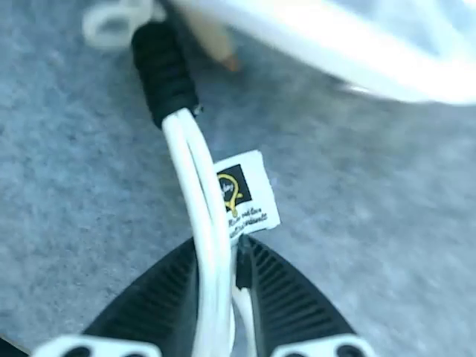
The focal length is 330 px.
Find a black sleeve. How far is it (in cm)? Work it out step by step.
Location: (162, 71)
Edge pixels: (140, 80), (186, 63)
Size in the image = √((186 − 140)² + (80 − 63)²) = 49 px
Actual size ≈ 1.6 cm
Distance from the camera = focal length × actual size ÷ size in the image = 330 × 1.6 ÷ 49 = 10.8 cm
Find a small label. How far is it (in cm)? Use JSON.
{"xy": [242, 195], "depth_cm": 12.9}
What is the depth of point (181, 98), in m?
0.112
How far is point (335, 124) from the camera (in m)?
0.131
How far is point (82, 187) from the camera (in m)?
0.140
